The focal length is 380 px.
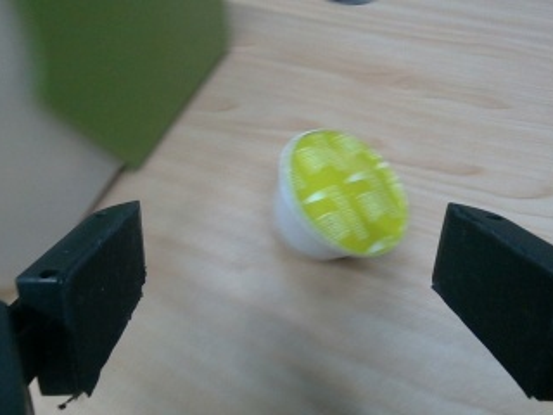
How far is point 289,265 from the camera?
159 mm

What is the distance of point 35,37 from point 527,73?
10.61 inches

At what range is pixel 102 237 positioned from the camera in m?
0.07

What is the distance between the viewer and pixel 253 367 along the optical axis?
13.5cm

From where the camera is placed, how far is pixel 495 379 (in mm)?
136

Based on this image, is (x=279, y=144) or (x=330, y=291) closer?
(x=330, y=291)

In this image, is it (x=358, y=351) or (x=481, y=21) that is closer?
(x=358, y=351)

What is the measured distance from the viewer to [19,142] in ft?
0.41

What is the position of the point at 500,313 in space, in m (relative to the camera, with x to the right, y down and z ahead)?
(0.044, 0.021, 0.076)

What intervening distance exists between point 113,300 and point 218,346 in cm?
7.2

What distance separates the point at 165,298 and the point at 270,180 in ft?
0.25

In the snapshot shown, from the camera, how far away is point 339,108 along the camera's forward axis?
221 mm

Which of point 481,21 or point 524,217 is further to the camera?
point 481,21

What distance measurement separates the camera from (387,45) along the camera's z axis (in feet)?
0.85

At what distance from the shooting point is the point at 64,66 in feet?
0.42

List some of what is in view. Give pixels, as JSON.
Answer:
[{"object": "yellow capsule lid", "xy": [349, 191]}]

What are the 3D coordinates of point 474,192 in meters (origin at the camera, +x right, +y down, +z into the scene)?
(0.094, -0.007, 0.186)

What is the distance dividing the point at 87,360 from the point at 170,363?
0.245 ft
